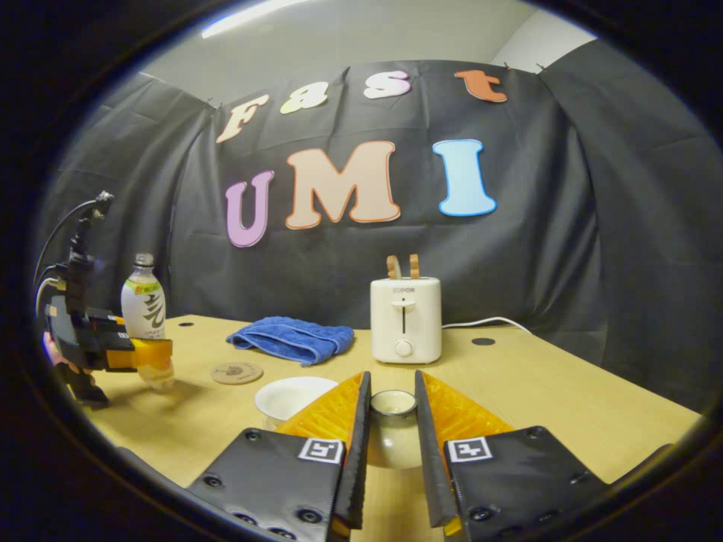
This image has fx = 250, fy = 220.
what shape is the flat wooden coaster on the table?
it's round, like a flat disc.
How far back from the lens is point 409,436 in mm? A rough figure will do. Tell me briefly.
Estimated at 94 mm.
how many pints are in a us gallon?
there are 8 pints in a us gallon.
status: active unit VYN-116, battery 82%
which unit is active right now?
VYN-116
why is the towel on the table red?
the towel is actually blue, not red.
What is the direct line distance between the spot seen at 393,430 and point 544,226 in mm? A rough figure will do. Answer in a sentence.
I get 699 mm.
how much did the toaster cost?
can't tell from the photo
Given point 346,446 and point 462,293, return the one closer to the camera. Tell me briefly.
Going with point 346,446.
